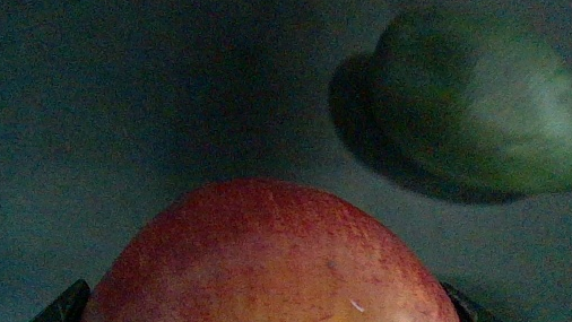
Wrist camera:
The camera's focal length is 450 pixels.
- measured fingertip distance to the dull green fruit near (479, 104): 12.1cm
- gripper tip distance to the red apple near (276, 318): 3.6cm
